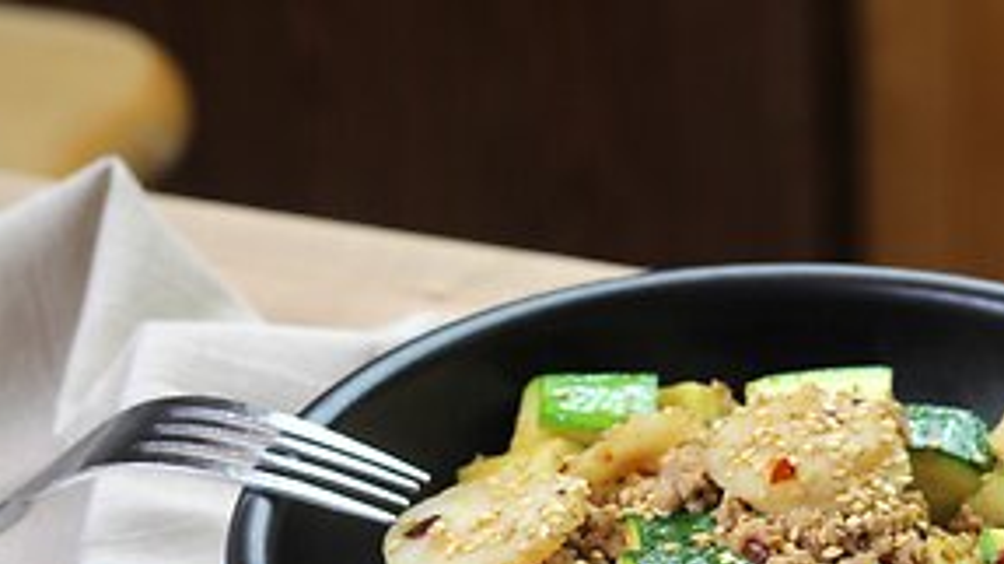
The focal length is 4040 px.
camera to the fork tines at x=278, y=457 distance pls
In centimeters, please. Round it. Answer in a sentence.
Measured from the camera, the fork tines at x=278, y=457 is 70 centimeters away.

